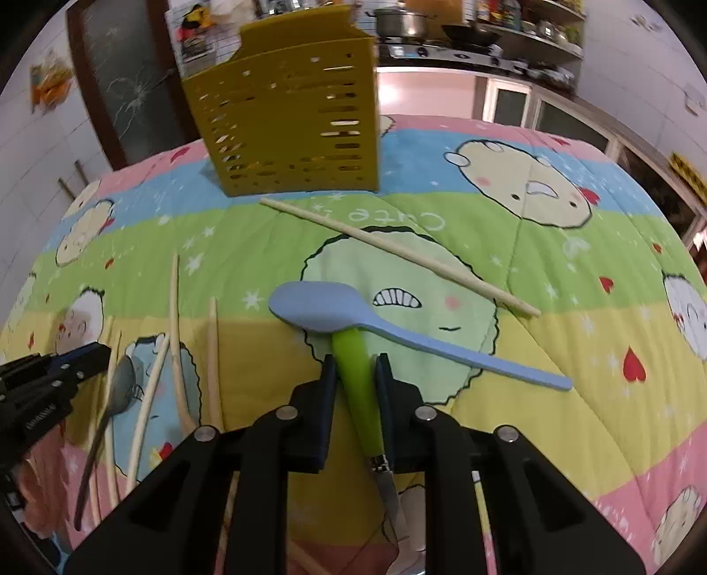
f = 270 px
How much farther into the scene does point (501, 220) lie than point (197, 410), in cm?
6.3 cm.
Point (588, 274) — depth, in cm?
13.9 cm.
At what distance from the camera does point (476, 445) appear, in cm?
6.4 cm.
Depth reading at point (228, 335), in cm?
14.2 cm.
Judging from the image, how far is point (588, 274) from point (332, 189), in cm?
21.7 cm.
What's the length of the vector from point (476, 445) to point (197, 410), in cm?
13.0 cm.
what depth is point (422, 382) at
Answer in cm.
12.1 cm.
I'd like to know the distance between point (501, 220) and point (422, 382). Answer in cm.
13.7 cm.
